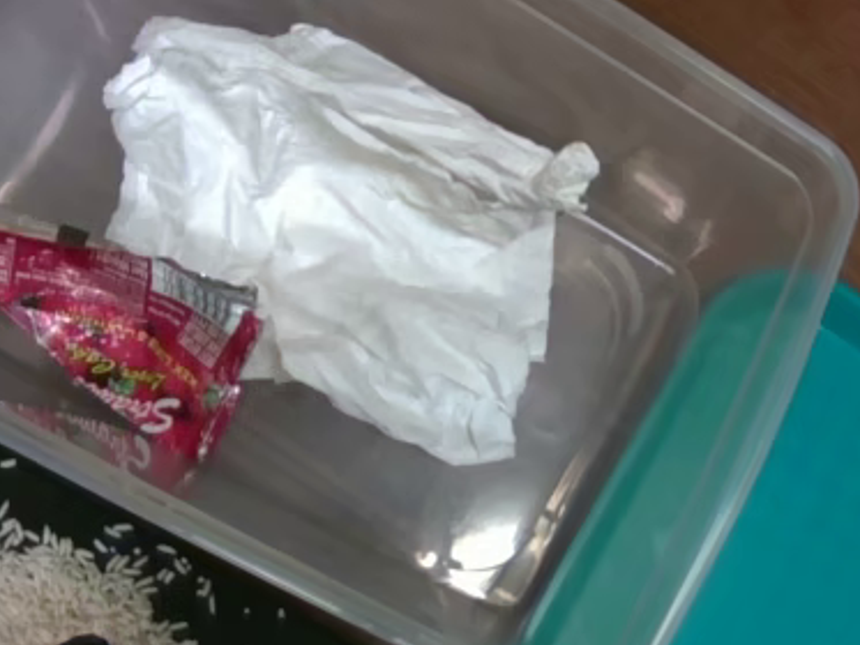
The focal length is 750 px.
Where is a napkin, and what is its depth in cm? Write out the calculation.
Pixel: (365, 229)
Edges: (113, 125), (548, 317)
Size in the image = sqrt((548 - 113)^2 + (317 - 125)^2) = 475 px
Actual size: about 16.5 cm
Distance from the camera = focal length * actual size / size in the image = 750 * 16.5 / 475 = 26.1 cm
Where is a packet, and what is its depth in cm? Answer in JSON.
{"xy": [88, 321], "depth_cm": 26.0}
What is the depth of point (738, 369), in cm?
22.7
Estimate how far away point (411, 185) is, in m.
0.27
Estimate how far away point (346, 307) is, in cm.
25.8
